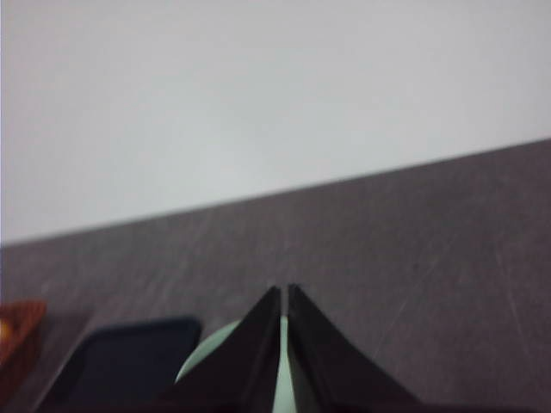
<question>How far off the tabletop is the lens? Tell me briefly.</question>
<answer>The camera is 12.9in above the tabletop.</answer>
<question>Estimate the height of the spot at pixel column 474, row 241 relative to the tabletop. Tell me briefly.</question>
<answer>The spot at pixel column 474, row 241 is 0.0in above the tabletop.</answer>
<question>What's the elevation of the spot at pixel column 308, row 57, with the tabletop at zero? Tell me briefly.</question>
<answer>The spot at pixel column 308, row 57 is 9.2in above the tabletop.</answer>
